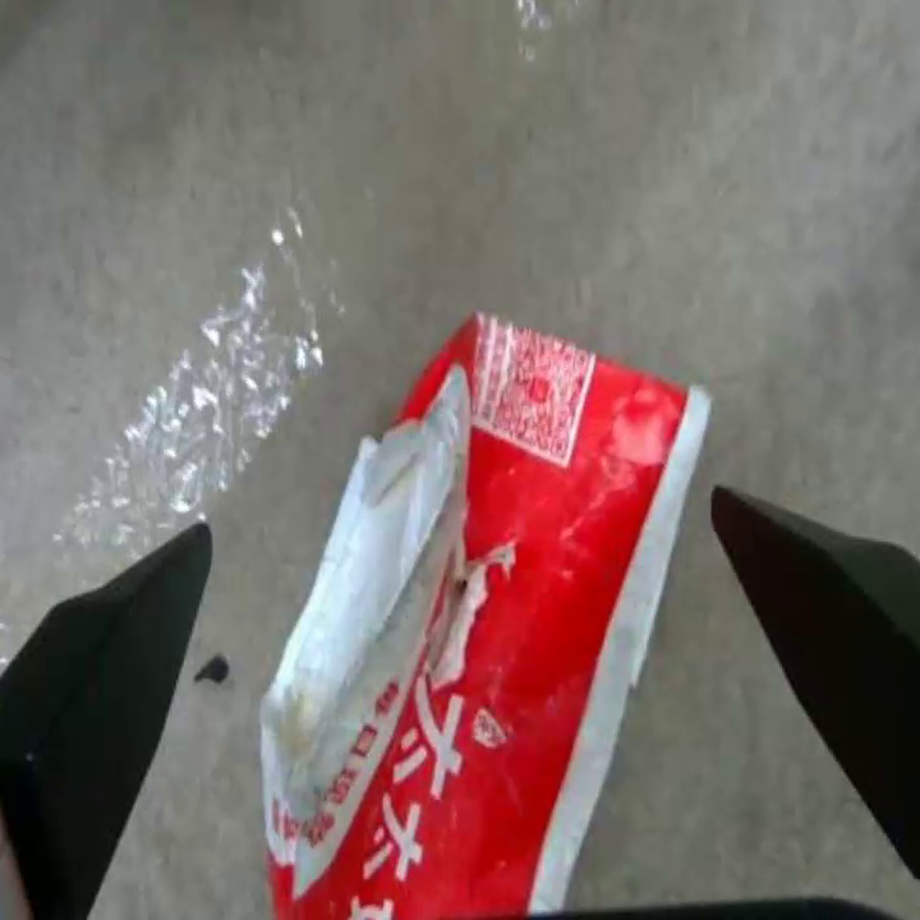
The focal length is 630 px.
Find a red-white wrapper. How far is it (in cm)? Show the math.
Position in the image: (441, 800)
Endpoints: (314, 593), (625, 699)
Size in pixels = sqrt((625 - 314)^2 + (699 - 593)^2) = 329 px
Actual size: about 9.6 cm
Distance from the camera = focal length * actual size / size in pixels = 630 * 9.6 / 329 = 18.4 cm
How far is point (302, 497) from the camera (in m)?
0.213
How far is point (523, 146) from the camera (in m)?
0.215
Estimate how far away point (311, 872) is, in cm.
18.0
